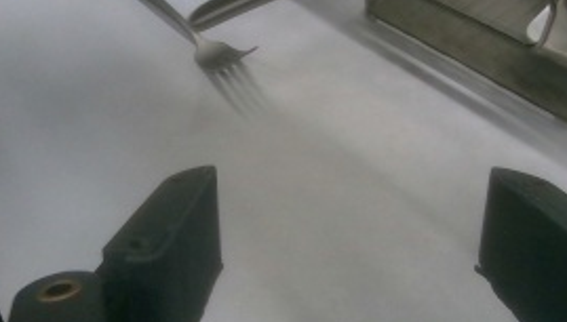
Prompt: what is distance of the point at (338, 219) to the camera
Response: 8.1 in

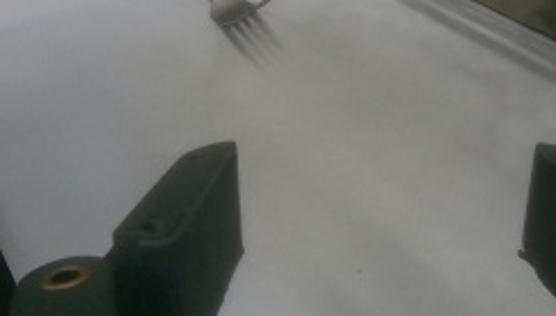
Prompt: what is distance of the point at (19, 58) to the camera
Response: 12.2 in

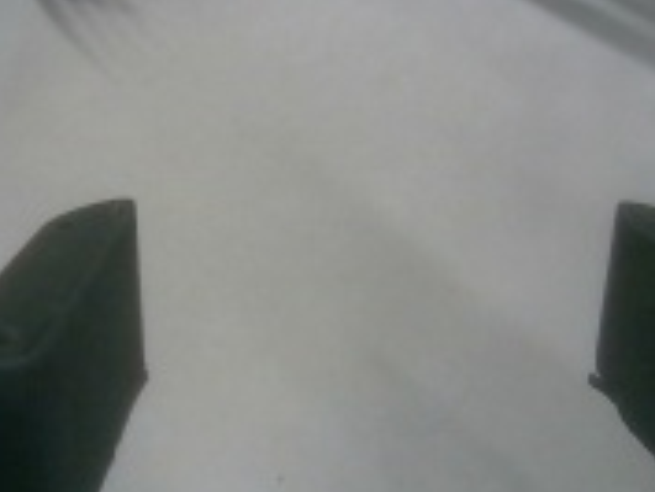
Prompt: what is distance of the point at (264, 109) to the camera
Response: 8.0 in

